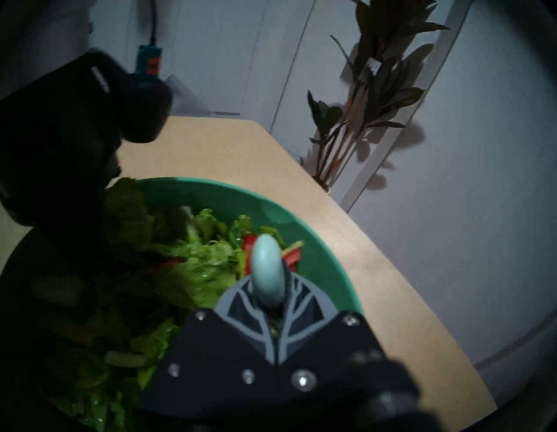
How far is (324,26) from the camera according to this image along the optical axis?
4.933 ft

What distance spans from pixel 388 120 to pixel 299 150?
3.193ft

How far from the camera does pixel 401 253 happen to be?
1.375 metres

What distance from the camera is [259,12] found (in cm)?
173.5

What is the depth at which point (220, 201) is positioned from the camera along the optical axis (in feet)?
0.657

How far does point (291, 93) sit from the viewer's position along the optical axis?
1.979 metres

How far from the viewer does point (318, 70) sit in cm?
165.0

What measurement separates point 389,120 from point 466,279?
3.084 feet

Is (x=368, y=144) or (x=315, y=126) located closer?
(x=368, y=144)

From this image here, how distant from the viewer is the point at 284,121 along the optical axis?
2131mm

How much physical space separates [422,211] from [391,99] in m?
0.687

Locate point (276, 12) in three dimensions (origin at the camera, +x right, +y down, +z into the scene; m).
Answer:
(0.004, -1.874, 1.650)

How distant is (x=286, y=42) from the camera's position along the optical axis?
1709 millimetres

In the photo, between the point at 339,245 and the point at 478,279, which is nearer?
the point at 339,245

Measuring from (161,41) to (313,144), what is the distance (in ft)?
5.315

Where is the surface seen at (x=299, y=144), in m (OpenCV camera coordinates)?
(0.224, -0.688, 1.997)

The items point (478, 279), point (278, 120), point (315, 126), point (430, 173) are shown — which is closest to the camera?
point (478, 279)

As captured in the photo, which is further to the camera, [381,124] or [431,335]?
[381,124]

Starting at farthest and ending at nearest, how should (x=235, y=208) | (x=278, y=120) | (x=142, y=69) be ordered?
1. (x=278, y=120)
2. (x=235, y=208)
3. (x=142, y=69)

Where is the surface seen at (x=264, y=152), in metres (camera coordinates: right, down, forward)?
(-0.024, -0.132, 0.434)

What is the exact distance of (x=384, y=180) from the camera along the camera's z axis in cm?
140.6

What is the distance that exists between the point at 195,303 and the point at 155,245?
5.3cm

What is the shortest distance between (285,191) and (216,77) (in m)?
2.288
